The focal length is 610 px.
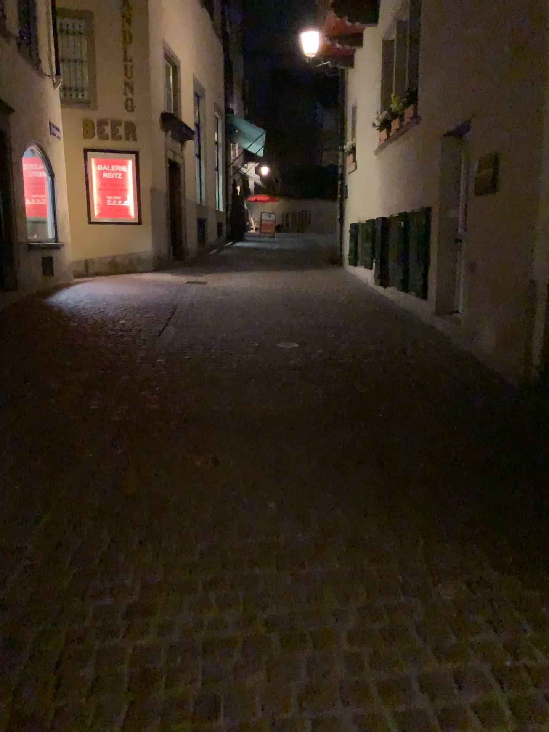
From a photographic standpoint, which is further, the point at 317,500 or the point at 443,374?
the point at 443,374

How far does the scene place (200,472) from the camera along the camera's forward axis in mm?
3064

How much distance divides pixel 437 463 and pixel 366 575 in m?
1.08

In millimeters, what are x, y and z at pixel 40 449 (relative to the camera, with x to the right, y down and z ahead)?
(-1285, 501, 3334)

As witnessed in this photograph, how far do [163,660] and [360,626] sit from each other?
61 cm

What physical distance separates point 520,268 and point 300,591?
3272 millimetres

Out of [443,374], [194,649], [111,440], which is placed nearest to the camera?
[194,649]

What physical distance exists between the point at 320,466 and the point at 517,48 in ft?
10.5

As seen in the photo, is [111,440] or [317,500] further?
[111,440]

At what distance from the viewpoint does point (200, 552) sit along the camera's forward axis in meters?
2.34

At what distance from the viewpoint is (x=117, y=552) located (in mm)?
2361

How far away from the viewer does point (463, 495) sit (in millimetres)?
2738

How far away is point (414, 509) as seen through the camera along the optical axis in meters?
2.63

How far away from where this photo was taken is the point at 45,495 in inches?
111

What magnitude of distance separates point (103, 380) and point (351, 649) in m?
3.28

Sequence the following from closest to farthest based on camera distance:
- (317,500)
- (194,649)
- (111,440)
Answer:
(194,649) < (317,500) < (111,440)

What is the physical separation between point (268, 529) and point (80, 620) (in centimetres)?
81

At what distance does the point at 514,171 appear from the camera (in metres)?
4.36

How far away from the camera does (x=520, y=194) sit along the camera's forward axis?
435 centimetres

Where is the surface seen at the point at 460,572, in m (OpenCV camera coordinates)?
(0.67, 0.76, 2.16)

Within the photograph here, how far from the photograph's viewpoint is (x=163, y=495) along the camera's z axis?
9.25ft

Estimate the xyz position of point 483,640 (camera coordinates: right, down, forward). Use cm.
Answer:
(63, 85, 181)
